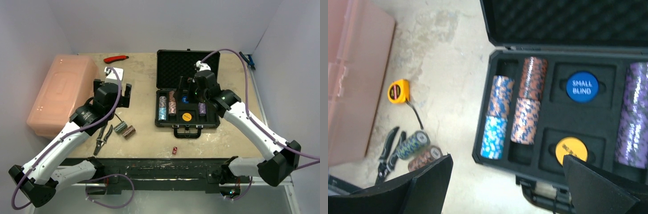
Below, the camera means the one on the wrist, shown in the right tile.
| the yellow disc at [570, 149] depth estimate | 305 millimeters |
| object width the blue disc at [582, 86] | 52 millimeters |
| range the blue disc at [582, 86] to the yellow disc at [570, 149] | 102 millimeters |
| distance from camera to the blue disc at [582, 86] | 308 millimeters |
